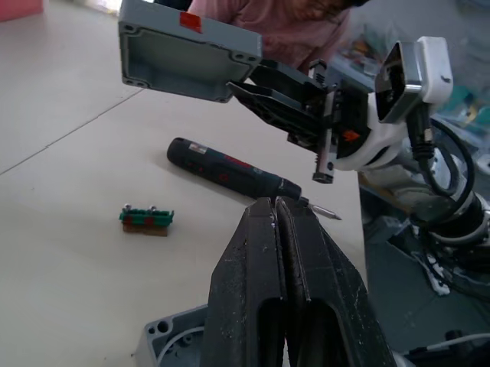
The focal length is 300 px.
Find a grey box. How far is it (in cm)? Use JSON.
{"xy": [167, 56], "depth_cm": 17.6}
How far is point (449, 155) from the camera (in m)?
0.264
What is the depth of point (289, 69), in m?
0.220
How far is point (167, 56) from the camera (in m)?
0.176
